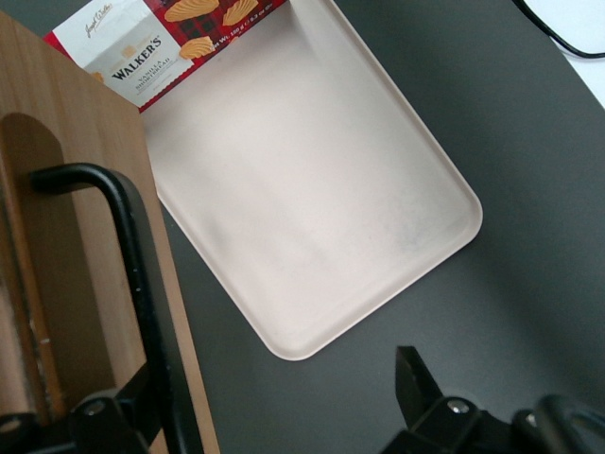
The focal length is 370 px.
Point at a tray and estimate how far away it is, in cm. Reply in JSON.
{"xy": [301, 174], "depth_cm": 38.6}
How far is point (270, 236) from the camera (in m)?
0.388
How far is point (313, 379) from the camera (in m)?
0.392
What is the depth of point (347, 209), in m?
0.386
